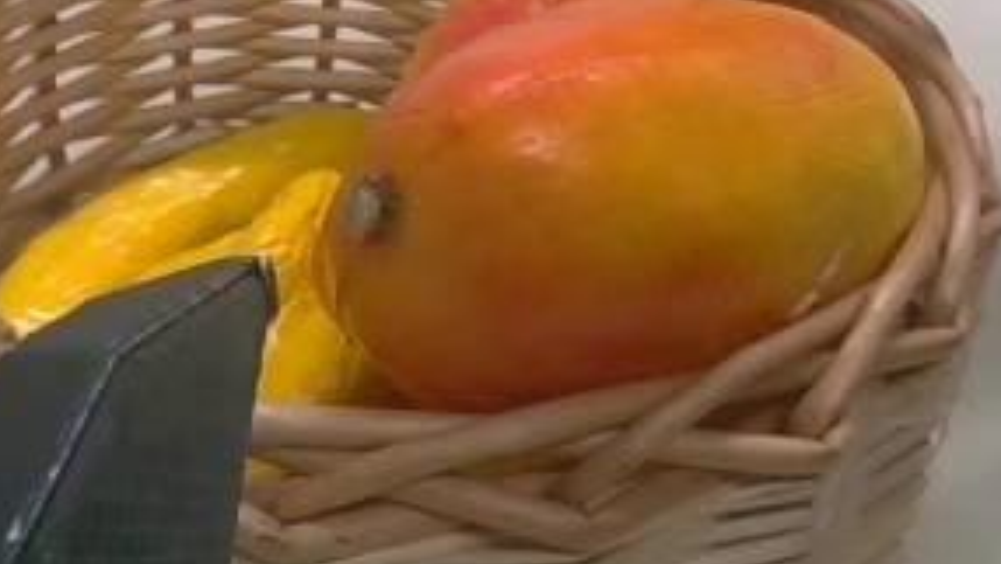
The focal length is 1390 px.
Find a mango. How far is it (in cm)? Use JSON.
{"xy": [624, 183], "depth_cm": 17.0}
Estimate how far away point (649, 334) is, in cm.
16.9
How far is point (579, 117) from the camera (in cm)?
17.3
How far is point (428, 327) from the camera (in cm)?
17.4
